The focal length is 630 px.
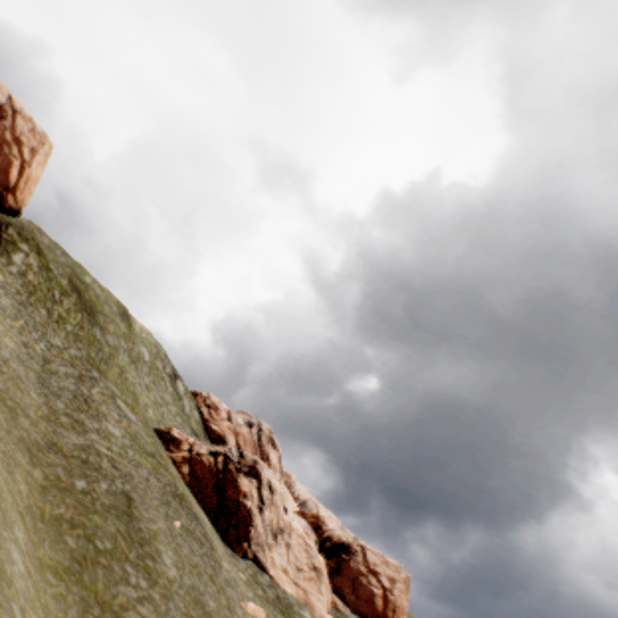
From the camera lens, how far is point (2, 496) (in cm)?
1938

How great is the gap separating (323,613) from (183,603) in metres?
18.3

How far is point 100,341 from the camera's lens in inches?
1947

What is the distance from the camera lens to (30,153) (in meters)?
54.3

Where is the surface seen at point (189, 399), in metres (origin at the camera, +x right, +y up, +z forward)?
(-12.82, -9.58, 65.21)

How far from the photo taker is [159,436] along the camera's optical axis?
4575 cm

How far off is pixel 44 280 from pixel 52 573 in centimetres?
3082

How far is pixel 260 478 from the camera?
153 ft

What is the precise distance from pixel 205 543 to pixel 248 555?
6672mm

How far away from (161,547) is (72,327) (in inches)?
908

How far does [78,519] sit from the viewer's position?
26308 millimetres

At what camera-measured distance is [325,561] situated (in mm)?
50089

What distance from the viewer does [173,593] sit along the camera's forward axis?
27.0 metres

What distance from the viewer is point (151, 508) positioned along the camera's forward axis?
33.1m

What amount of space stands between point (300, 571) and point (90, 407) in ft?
64.1

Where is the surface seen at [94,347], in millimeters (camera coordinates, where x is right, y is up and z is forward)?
(-16985, -3012, 47852)

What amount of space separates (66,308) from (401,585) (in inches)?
1385

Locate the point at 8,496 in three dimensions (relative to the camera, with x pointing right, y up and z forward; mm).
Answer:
(-10934, -6759, 20842)
